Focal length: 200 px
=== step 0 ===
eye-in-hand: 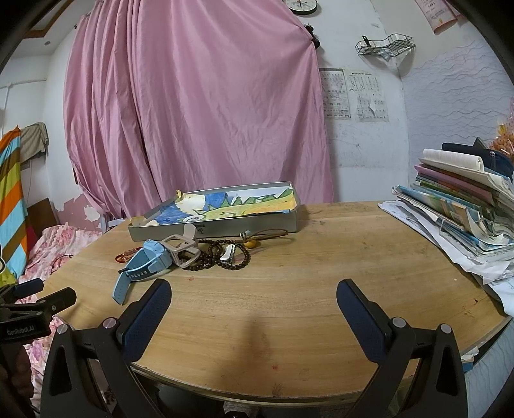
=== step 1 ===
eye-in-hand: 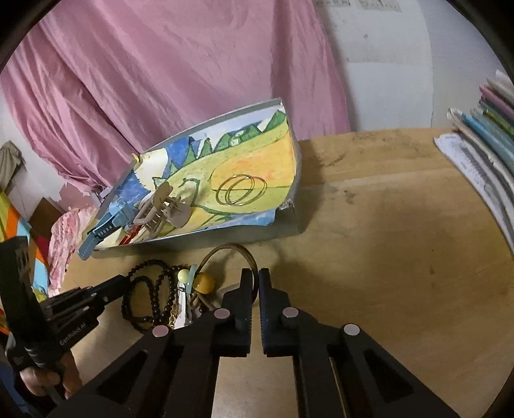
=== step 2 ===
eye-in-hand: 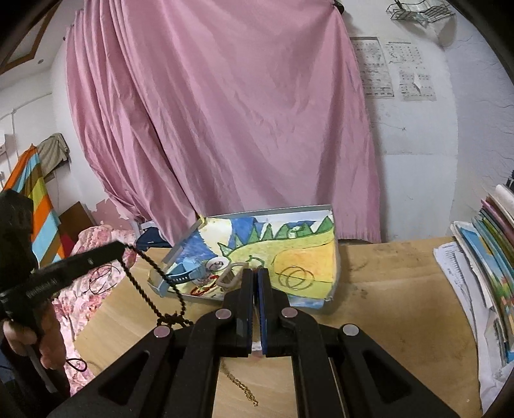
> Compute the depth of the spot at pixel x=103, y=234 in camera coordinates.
1.56 m
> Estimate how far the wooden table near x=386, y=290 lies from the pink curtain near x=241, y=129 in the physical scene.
0.79 m
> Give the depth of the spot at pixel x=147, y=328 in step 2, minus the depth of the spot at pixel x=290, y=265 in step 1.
0.14 m
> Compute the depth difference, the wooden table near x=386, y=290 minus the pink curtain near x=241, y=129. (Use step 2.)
-0.56 m
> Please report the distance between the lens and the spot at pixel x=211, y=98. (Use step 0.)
0.82 m
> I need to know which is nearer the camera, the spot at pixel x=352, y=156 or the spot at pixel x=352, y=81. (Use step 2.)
the spot at pixel x=352, y=81
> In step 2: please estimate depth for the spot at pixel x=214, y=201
1.01 m
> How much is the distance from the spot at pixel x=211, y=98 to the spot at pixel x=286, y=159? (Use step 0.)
0.49 m
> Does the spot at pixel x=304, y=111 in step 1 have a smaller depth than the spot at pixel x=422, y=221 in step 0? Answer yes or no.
no
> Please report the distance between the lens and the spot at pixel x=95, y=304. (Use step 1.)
0.13 m
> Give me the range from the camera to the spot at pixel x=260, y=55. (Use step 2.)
0.55 m
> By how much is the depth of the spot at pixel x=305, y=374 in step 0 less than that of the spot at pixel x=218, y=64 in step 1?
0.41 m
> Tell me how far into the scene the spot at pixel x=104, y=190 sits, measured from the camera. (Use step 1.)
0.96 m
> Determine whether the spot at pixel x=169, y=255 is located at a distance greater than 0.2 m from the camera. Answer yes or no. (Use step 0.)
yes
